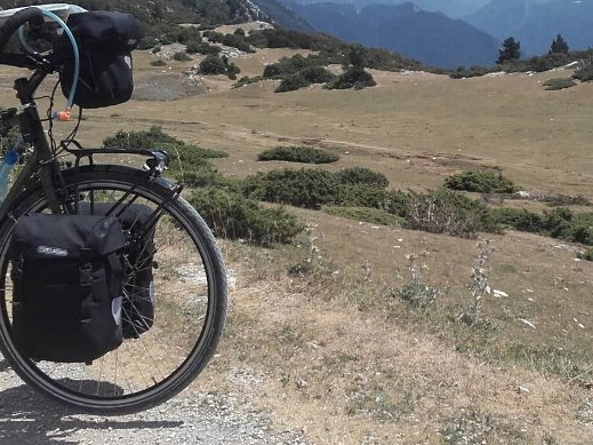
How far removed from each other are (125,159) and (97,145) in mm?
1042

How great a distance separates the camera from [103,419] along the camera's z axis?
3.72 meters

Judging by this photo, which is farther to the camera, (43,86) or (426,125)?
(426,125)

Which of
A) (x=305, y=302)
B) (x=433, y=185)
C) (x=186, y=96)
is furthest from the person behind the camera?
(x=186, y=96)

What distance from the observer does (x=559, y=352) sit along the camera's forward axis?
218 inches

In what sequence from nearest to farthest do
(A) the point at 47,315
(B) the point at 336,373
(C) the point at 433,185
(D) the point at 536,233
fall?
(A) the point at 47,315 → (B) the point at 336,373 → (D) the point at 536,233 → (C) the point at 433,185

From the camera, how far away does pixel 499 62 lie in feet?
210

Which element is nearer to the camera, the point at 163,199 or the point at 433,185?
the point at 163,199

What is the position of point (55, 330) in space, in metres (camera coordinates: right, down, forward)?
(-0.94, 0.42, 3.30)

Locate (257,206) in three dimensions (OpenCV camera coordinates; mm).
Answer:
(-398, -185, 8566)

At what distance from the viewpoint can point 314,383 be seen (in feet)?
13.6

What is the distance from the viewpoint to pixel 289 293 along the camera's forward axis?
5667 millimetres

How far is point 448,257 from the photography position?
11585mm

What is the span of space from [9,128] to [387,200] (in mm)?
13040

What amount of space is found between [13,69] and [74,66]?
1.51 feet

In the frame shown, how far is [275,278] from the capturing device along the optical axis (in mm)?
5951

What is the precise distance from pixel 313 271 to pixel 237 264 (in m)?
0.60

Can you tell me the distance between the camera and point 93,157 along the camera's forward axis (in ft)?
12.4

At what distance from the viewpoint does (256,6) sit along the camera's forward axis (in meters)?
73.1

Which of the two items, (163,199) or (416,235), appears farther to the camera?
(416,235)

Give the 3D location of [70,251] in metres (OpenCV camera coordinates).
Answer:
(-0.87, 0.10, 3.23)

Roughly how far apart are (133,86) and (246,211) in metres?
4.42

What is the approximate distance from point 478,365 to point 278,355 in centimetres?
118
